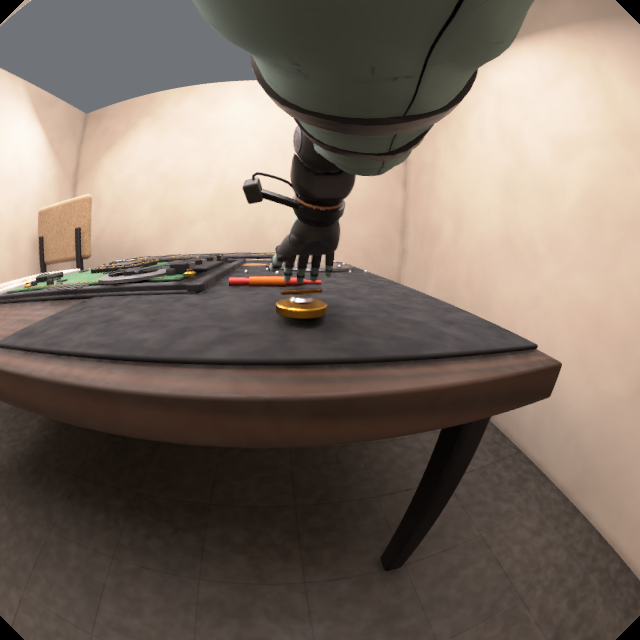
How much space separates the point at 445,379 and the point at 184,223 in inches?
92.80

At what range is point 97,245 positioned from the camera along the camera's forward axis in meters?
1.856

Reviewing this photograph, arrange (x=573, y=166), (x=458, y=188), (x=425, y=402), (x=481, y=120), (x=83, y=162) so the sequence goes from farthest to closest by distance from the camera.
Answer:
(x=83, y=162)
(x=458, y=188)
(x=481, y=120)
(x=573, y=166)
(x=425, y=402)

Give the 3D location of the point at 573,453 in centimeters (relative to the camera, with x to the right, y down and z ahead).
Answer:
(104.7, 55.2, 61.7)

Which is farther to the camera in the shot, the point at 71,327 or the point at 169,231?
the point at 169,231

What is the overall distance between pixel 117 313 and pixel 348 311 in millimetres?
403

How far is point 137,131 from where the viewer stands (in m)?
1.603

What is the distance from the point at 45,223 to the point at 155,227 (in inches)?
41.11

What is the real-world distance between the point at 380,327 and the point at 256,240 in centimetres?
200.0

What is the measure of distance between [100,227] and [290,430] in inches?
111.35

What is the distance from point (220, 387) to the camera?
0.680ft

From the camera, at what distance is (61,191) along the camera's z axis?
1.434 m

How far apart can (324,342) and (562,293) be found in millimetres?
1134

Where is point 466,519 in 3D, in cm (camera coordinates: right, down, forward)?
(52.1, 71.0, 64.0)

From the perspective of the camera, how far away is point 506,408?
25.8cm

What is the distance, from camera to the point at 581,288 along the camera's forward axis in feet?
2.195

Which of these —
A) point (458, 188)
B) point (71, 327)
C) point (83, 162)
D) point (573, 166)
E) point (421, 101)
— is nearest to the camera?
point (421, 101)

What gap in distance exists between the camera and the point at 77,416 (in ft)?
0.588

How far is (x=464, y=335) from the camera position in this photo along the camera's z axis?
0.337 meters

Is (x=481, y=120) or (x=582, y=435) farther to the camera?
(x=481, y=120)

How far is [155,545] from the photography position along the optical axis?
1.596 feet

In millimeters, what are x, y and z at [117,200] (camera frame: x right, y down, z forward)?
(-1910, -1127, 1778)
